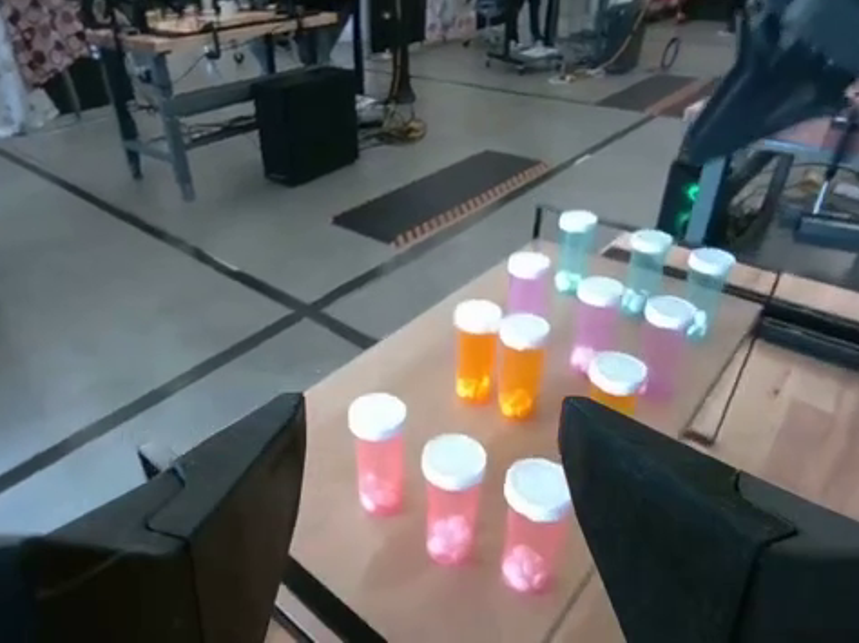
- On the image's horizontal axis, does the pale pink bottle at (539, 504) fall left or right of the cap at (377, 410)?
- right
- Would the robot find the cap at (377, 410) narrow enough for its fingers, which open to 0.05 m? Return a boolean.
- true
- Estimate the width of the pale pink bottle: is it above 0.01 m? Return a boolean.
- true
